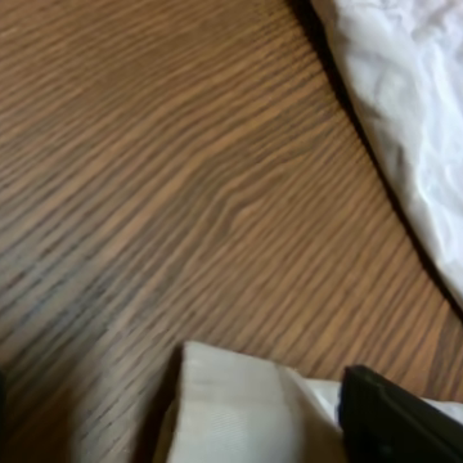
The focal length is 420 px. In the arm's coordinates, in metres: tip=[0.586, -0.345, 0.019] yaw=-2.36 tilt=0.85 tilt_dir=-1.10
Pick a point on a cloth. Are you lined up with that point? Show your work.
Cloth: at (461, 68)
Going straight down, the gripper lands at: (143, 380)
Offset right in the image ≈ 0.140 m
Offset up in the image ≈ 0.132 m
Image right, in the arm's axes = (cos(yaw), sin(yaw)) = (cos(-2.36), sin(-2.36)) = (-0.710, -0.704)
Image up, in the arm's axes = (-sin(yaw), cos(yaw)) = (0.704, -0.710)
Move = offset right × image right + offset up × image up = 0.140 × (-0.710, -0.704) + 0.132 × (0.704, -0.710) = (-0.006, -0.192) m
Goal = tip + move = (0.586, -0.345) + (-0.006, -0.192) = (0.580, -0.537) m
Distance to move = √((-0.006)² + (-0.192)²) = 0.192 m
Lined up (within 0.02 m)? 0.192 ≥ 0.02, so no
